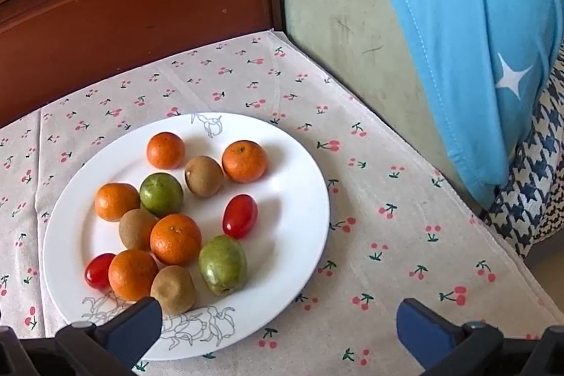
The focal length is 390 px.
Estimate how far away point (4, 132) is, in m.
0.352
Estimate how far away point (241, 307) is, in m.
0.208
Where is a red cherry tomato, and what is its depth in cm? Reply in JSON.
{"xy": [96, 275], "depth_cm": 21.8}
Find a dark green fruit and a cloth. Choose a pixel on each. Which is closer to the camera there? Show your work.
Dark green fruit: at (222, 261), depth ≈ 20.7 cm
Cloth: at (402, 235), depth ≈ 24.1 cm
Depths: 20.7 < 24.1
Answer: dark green fruit
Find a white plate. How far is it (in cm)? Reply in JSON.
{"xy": [285, 245], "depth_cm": 23.4}
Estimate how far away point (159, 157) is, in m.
0.273
